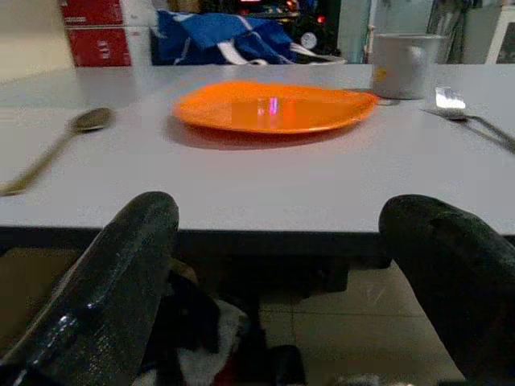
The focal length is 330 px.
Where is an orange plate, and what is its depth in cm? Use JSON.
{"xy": [235, 106], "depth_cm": 39.6}
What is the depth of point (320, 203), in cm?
20.0
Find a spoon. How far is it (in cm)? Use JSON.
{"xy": [93, 120], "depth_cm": 34.1}
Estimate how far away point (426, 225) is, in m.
0.079
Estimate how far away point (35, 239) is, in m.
0.188
